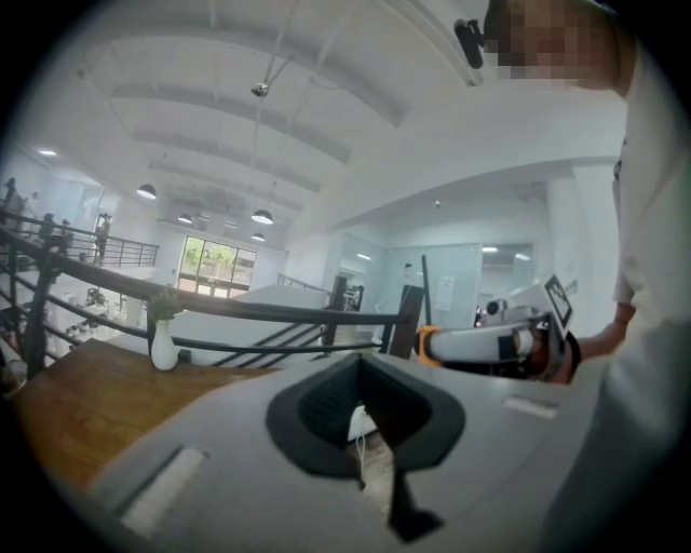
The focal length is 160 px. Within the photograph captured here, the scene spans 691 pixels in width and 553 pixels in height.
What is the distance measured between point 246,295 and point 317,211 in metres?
2.902

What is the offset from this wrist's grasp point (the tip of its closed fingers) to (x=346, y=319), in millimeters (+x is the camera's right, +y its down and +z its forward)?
(-60, 243, 919)

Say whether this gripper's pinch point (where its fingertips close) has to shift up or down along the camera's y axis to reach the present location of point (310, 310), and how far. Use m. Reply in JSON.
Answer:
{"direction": "down", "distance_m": 0.157}

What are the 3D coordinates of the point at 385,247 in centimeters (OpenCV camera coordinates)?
(94.7, -76.6, 473.9)

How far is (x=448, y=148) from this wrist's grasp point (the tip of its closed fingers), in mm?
1936

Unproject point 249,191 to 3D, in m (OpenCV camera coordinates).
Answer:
(-3.434, -2.707, 4.492)

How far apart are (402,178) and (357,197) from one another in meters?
0.928

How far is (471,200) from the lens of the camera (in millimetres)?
2795

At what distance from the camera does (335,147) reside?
2.965m

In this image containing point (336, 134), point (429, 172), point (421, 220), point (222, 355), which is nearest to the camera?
point (429, 172)

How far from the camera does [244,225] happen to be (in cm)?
593.0

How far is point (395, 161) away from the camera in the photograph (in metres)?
1.857

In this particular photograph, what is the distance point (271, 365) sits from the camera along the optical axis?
210.9cm

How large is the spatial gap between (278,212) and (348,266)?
13.106ft

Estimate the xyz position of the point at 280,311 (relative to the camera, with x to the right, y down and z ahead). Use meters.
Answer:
(-0.384, 0.198, 0.790)

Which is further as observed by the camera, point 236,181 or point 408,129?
point 236,181

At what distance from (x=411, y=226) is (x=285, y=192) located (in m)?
4.115

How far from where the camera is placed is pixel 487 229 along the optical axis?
253.8 centimetres

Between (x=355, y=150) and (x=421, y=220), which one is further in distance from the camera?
(x=421, y=220)

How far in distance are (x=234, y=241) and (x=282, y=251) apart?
2075 millimetres

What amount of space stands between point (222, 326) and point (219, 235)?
555.7 centimetres

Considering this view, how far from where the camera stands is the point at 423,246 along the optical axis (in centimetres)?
371.2

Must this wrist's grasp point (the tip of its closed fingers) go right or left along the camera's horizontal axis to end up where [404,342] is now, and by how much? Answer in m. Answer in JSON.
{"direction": "right", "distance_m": 0.469}

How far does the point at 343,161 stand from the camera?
316.2 centimetres

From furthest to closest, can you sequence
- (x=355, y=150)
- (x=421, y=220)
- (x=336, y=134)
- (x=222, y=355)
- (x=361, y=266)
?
1. (x=361, y=266)
2. (x=421, y=220)
3. (x=355, y=150)
4. (x=336, y=134)
5. (x=222, y=355)

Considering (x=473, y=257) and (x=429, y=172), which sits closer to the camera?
(x=429, y=172)

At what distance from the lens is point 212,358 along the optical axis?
1.631 m
